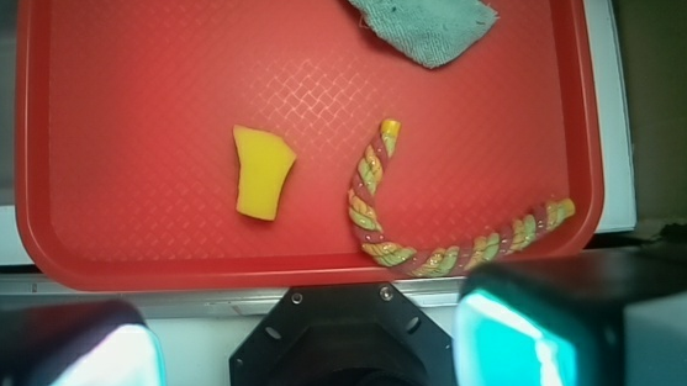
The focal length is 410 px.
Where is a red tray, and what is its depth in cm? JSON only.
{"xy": [125, 65], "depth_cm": 28.7}
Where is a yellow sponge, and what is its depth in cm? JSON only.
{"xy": [264, 172], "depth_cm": 27.6}
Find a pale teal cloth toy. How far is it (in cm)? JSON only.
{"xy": [427, 10], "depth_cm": 26.7}
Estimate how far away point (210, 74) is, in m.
0.29
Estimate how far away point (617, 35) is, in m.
0.30
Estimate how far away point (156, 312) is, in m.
0.28
